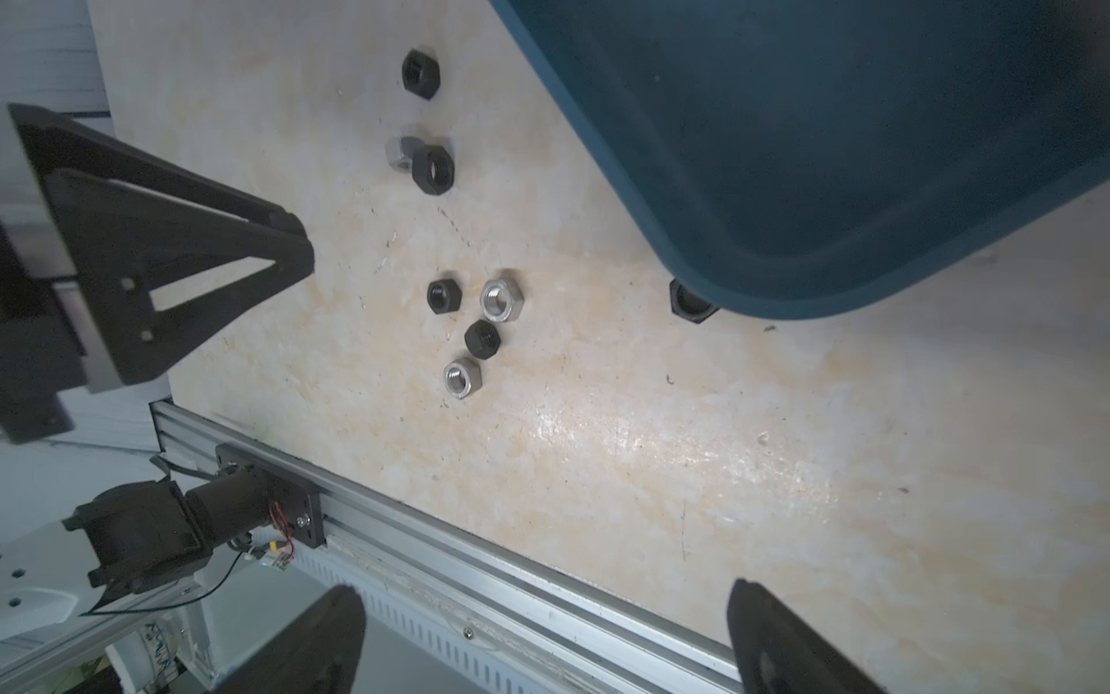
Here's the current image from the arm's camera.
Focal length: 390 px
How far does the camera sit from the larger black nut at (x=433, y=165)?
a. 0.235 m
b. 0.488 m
a

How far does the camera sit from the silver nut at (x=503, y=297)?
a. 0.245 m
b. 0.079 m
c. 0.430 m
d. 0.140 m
a

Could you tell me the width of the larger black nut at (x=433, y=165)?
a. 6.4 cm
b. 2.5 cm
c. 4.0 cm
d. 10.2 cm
b

